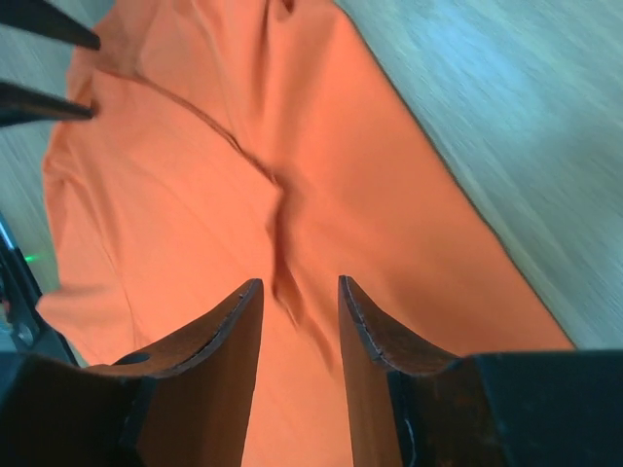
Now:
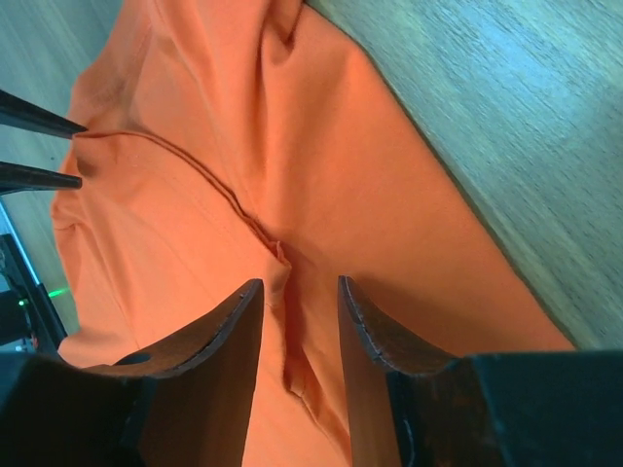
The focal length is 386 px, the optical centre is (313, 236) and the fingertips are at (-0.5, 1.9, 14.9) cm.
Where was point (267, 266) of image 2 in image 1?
[263, 196]
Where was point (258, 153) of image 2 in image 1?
[258, 98]
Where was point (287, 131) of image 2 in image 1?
[285, 79]
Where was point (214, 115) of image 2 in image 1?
[223, 65]
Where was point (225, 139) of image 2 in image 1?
[231, 87]
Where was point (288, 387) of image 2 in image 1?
[275, 294]
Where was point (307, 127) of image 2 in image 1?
[301, 78]
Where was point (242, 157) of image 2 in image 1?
[245, 100]
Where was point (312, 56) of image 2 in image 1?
[308, 17]
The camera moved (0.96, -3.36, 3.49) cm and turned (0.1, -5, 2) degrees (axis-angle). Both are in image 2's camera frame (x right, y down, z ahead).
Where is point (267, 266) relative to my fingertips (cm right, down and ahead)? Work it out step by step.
Same point in image 1: (263, 196)
Lens distortion: small
Corrected for the turn = (263, 196) rotated by (-0.1, 5, -2) degrees = (296, 198)
Shift in y = 198 − 266 = -68 px
Pixels from centre = 198 − 236 = -38 px
Depth = (focal length × move down − pixels from centre × move ahead) ÷ shift = (386 × (-3.36) − (-38) × 3.49) ÷ (-68) = (-1296.96 − (-132.62)) ÷ (-68) = -1164.34 ÷ (-68) = 17.1 cm
Right of the camera = (x − centre x) × depth ÷ focal length = (267 − 313) × 17.1 ÷ 386 = -2.0 cm
Down from the camera = (y − centre y) × depth ÷ focal length = (266 − 236) × 17.1 ÷ 386 = 1.3 cm
Offset = (right, down, depth) − fingertips = (-2.0, 1.3, 17.1) − (-0.5, 1.9, 14.9) = (-1.5, -0.6, 2.2) cm
Would the fingertips close on that exact spot? no
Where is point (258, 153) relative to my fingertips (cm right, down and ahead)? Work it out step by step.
Same point in image 1: (258, 98)
Lens distortion: small
Corrected for the turn = (258, 98) rotated by (-0.1, 5, -2) degrees = (287, 101)
Shift in y = 101 − 153 = -52 px
Pixels from centre = 101 − 236 = -135 px
Depth = (focal length × move down − pixels from centre × move ahead) ÷ shift = (386 × (-3.36) − (-135) × 3.49) ÷ (-52) = (-1296.96 − (-471.15)) ÷ (-52) = -825.81 ÷ (-52) = 15.9 cm
Right of the camera = (x − centre x) × depth ÷ focal length = (258 − 313) × 15.9 ÷ 386 = -2.3 cm
Down from the camera = (y − centre y) × depth ÷ focal length = (153 − 236) × 15.9 ÷ 386 = -3.4 cm
Offset = (right, down, depth) − fingertips = (-2.3, -3.4, 15.9) − (-0.5, 1.9, 14.9) = (-1.8, -5.3, 1.0) cm
Would the fingertips close on that exact spot? no
